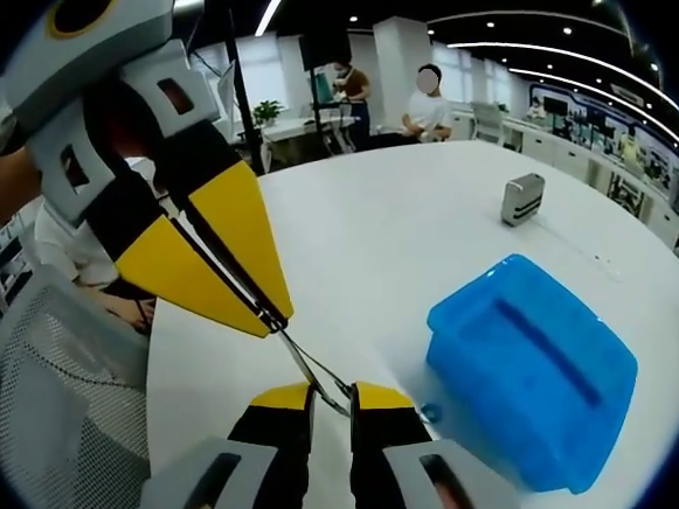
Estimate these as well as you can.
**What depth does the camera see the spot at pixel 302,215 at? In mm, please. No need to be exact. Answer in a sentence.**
I'd say 392 mm.

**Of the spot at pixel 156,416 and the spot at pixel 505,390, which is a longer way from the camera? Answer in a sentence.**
The spot at pixel 156,416 is the farther one.

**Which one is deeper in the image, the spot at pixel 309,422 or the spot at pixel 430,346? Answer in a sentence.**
The spot at pixel 430,346 is deeper.

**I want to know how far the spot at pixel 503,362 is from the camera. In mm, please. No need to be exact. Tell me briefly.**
152 mm, roughly.

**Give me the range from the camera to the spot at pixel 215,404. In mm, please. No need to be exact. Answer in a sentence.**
I'd say 150 mm.

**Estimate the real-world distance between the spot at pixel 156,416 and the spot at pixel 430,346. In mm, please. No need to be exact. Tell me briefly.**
Just about 234 mm.

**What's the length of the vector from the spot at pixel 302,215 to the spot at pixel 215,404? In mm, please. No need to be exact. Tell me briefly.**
Just about 305 mm.

